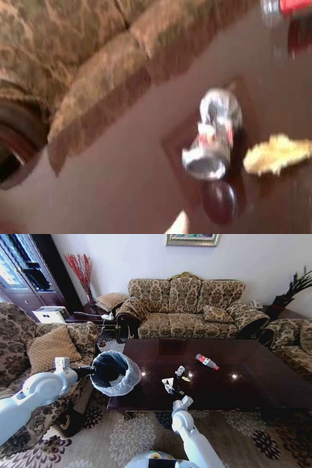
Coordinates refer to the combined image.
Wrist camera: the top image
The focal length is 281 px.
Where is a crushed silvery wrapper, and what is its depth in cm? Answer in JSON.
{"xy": [213, 133], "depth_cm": 34.3}
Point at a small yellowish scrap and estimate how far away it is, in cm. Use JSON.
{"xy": [278, 156], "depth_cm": 30.4}
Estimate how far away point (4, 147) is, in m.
1.23
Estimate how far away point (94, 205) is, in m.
0.47
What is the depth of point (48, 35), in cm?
164.8
